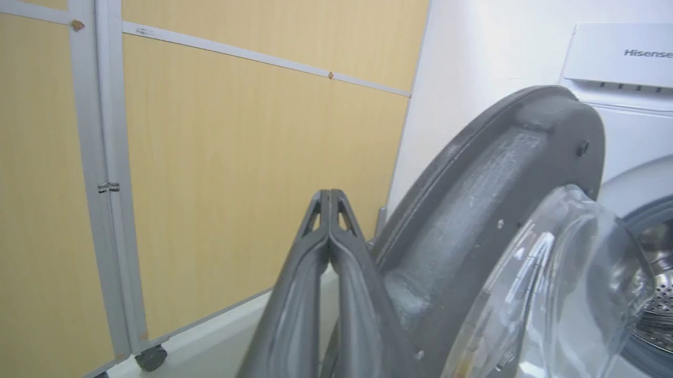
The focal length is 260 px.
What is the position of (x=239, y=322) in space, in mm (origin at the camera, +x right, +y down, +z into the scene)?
(-294, 431, 787)

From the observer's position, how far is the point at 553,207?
0.217m

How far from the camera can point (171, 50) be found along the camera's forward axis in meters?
0.492

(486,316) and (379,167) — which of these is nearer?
(486,316)

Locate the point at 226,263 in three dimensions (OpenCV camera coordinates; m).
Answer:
(-0.308, 0.230, 0.731)

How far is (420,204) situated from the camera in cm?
17.9

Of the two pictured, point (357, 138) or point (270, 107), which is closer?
point (270, 107)

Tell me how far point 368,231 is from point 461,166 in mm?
1045

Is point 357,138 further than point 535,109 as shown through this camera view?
Yes

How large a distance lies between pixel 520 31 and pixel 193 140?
1105mm

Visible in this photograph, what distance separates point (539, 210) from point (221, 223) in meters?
0.676

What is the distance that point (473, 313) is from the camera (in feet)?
0.677

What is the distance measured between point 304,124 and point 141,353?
74.2cm

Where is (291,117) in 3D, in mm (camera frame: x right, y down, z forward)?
(-127, -188, 743)

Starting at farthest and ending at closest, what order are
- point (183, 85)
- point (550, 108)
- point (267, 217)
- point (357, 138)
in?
point (357, 138) → point (267, 217) → point (183, 85) → point (550, 108)

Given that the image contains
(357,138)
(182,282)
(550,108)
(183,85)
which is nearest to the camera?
(550,108)

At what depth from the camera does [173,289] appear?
638mm

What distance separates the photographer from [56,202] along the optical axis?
432 mm

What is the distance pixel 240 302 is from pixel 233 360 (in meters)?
0.158

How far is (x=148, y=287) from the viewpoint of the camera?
23.29 inches

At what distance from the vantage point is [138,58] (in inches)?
18.02

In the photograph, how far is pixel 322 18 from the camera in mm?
711

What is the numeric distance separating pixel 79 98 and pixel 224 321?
668 mm
